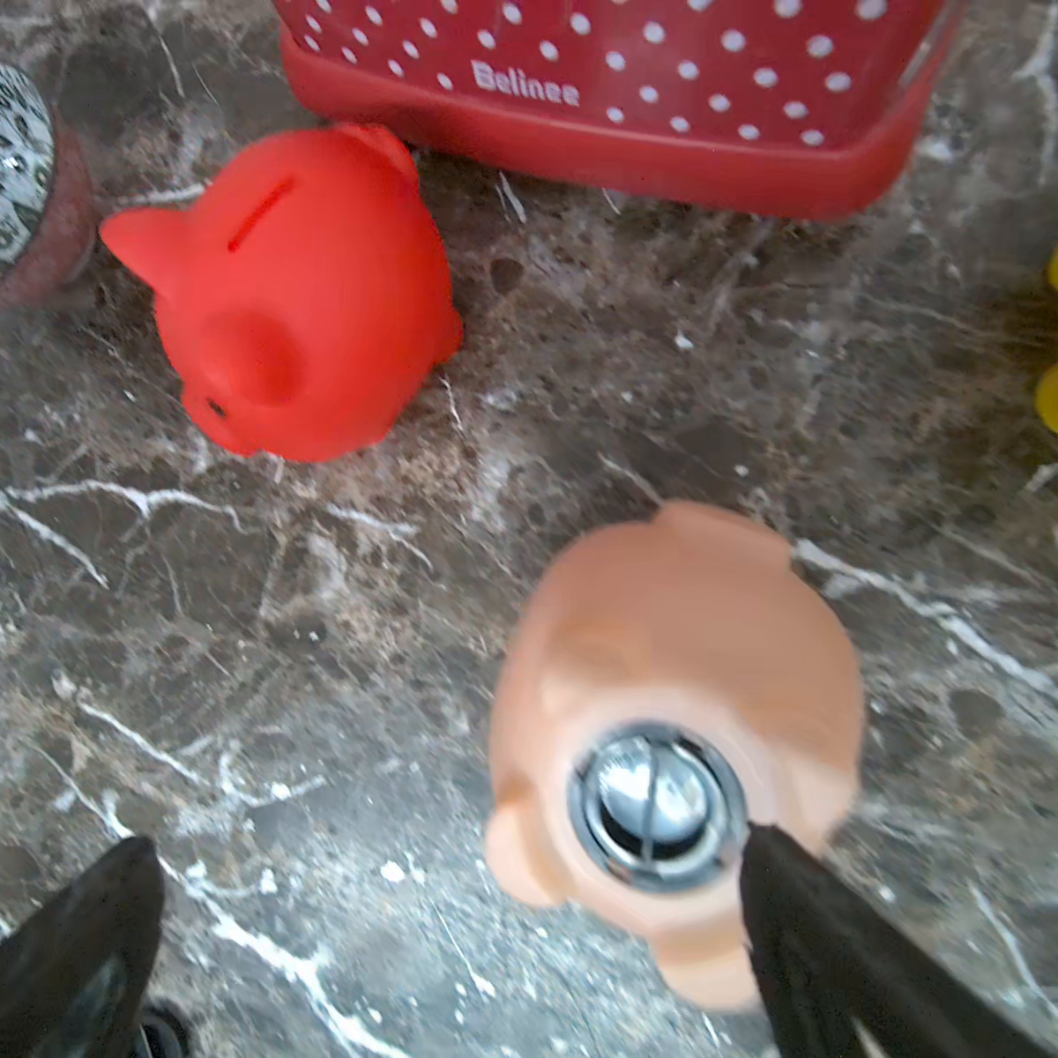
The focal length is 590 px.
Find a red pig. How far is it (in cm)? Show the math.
Location: (297, 277)
Endpoints: (172, 363), (438, 232)
Apparent size = √((438 - 172)² + (363 - 232)²) = 297 px
True size ≈ 10.6 cm
Distance = focal length × true size / apparent size = 590 × 10.6 / 297 = 21.1 cm
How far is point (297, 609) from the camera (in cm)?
29.0
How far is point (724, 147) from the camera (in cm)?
21.9
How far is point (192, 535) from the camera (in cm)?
30.9
